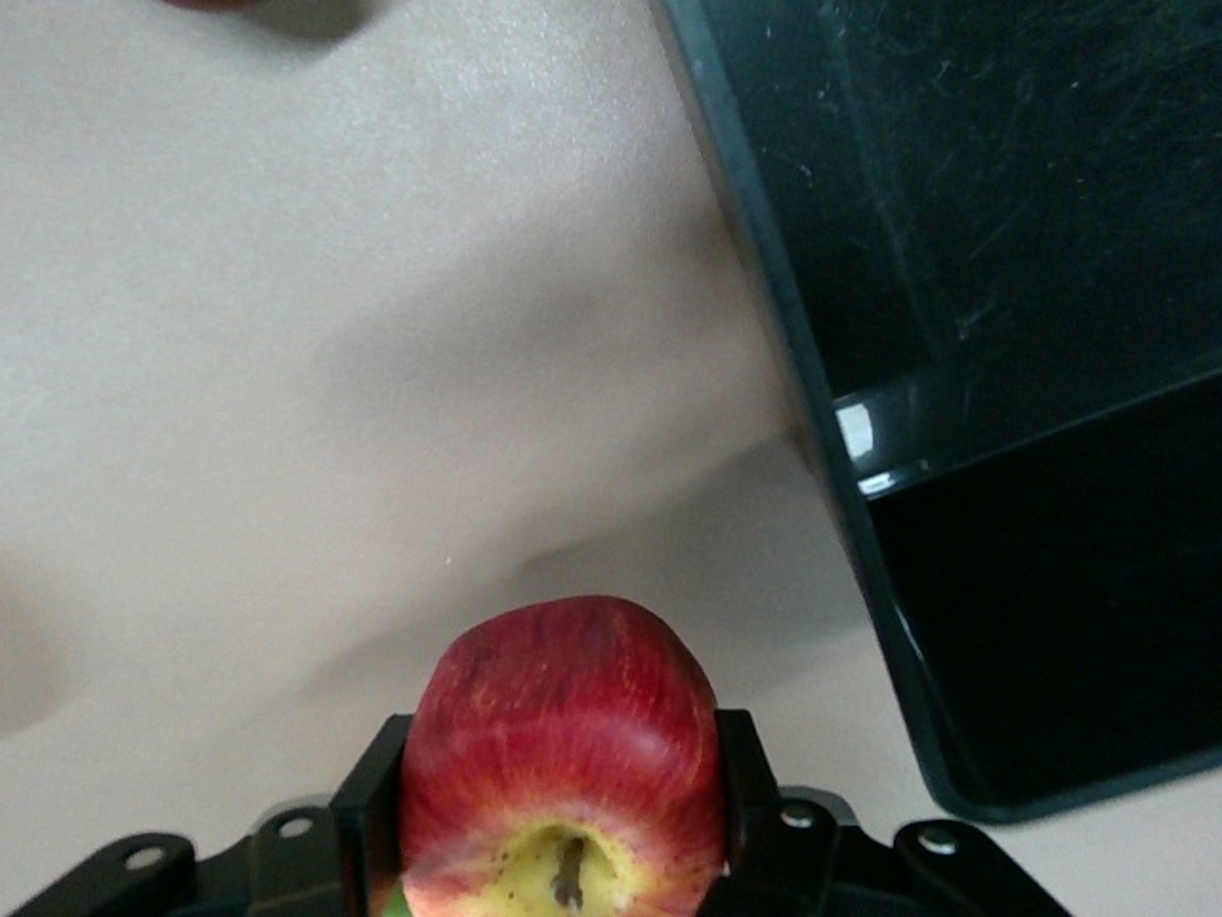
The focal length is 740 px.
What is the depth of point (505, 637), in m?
0.15
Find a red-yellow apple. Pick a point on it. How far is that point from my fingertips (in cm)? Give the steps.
Where the fingertips would meet: at (570, 746), depth ≈ 16.4 cm
Red-yellow apple: at (562, 755), depth ≈ 12.7 cm
Forward = object depth − fingertip depth = 12.7 − 16.4 = -3.7 cm
Right of the fingertips ≈ 0.1 cm
Down from the fingertips ≈ -1.3 cm
Straight-line distance = √(forward² + right² + down²) = √((-3.7)² + 0.1² + (-1.3)²) = 3.9 cm
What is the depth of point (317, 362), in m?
0.19
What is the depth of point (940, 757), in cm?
12.2
